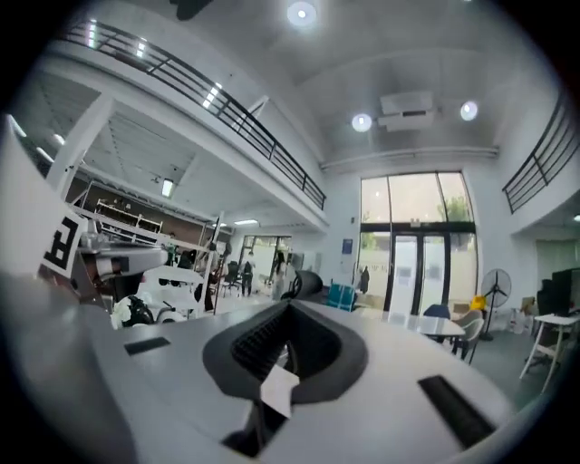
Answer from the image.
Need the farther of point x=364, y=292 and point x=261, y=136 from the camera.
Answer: Probably point x=364, y=292.
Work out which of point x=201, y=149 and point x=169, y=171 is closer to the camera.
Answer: Point x=201, y=149, it seems.
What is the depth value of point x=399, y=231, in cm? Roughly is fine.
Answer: About 331 cm.
